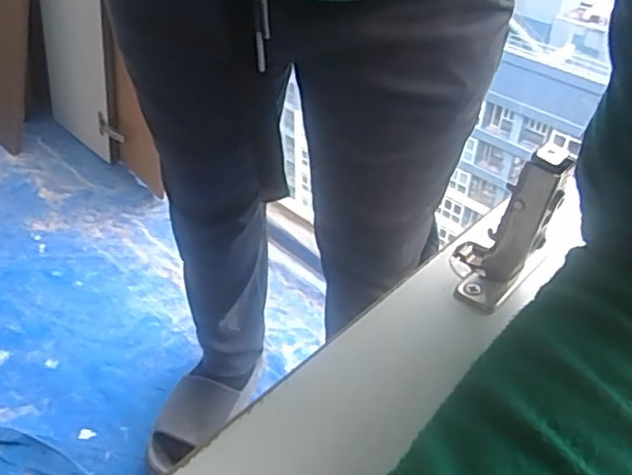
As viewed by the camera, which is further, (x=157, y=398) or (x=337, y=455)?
(x=157, y=398)

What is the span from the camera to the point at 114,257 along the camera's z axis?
1253 mm

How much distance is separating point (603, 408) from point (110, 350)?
3.430ft

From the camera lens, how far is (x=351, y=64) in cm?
51.7

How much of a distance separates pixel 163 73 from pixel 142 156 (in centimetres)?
91.4

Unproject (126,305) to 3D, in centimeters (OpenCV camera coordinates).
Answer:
(-36.2, 13.1, 116.2)

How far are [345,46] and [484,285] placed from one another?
0.951 ft

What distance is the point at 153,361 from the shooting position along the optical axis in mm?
1064

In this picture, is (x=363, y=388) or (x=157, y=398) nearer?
(x=363, y=388)

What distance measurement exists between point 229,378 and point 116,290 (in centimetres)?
36.2

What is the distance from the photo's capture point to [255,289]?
0.90 metres

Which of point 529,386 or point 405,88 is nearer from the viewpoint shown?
point 529,386

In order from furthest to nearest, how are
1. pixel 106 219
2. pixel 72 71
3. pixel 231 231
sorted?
pixel 72 71
pixel 106 219
pixel 231 231

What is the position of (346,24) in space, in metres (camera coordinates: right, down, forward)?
(0.025, -0.174, 0.497)

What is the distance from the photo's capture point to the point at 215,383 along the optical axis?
93.0 centimetres

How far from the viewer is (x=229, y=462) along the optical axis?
8.84 inches

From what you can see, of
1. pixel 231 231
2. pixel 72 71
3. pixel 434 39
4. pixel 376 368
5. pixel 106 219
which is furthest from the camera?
pixel 72 71

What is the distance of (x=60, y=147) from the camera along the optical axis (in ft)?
5.07

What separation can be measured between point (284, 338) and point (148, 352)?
0.24 meters

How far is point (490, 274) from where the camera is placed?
0.29 metres

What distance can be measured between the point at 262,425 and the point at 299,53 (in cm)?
36.6

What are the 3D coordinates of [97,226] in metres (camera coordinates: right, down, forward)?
(-0.481, -0.025, 1.332)

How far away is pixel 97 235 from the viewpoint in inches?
51.66
